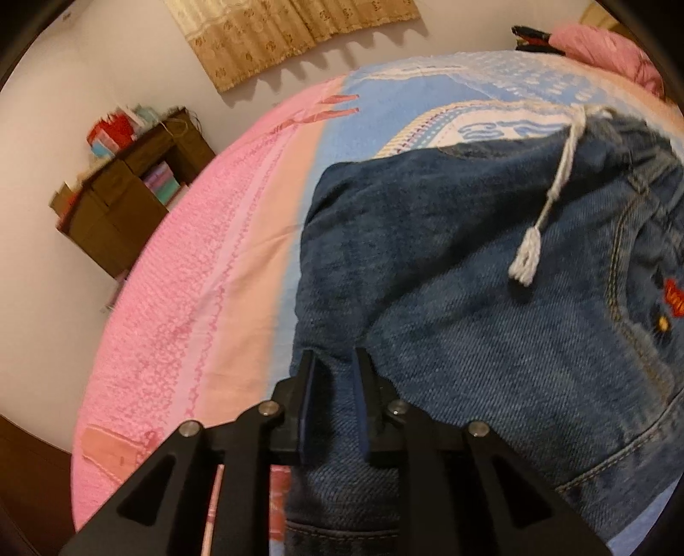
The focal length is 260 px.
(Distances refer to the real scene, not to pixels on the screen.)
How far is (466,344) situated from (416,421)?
36mm

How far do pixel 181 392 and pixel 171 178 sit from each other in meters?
1.827

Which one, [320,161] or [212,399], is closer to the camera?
[212,399]

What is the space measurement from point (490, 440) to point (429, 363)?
0.037 meters

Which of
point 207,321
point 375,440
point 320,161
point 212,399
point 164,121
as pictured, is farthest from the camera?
point 164,121

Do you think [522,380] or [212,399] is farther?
[212,399]

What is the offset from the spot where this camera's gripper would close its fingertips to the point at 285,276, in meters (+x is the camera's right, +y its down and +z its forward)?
(-0.031, -0.045, 0.034)

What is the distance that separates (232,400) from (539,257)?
0.161m

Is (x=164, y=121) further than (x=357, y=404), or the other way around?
(x=164, y=121)

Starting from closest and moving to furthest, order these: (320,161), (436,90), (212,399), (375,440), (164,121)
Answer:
(375,440) → (212,399) → (320,161) → (436,90) → (164,121)

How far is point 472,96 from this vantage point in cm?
26.0

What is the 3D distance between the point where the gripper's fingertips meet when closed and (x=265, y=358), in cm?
3.7

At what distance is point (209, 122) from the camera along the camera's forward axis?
1584 mm

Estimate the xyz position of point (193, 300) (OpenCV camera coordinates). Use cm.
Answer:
(-10.6, 0.6, 17.8)

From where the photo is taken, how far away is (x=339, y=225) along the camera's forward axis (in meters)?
0.125

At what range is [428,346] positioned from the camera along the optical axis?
9.1 cm

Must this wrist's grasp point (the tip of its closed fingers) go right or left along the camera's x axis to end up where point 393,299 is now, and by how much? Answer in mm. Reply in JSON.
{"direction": "right", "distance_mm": 25}

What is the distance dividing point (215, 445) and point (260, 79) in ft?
6.850

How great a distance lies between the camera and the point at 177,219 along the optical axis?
0.999 ft

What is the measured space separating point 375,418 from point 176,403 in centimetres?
12.8

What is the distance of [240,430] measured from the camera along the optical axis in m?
0.064

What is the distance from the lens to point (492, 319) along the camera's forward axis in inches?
3.37

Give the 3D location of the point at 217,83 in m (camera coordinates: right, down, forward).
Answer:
(-0.833, -1.503, 1.279)

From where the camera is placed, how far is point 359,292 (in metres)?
0.113

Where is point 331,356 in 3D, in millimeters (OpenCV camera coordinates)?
(-1, 27, 109)

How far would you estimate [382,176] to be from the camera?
0.119m

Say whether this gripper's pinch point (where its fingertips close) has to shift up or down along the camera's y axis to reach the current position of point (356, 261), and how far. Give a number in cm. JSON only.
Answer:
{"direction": "up", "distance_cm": 4.9}
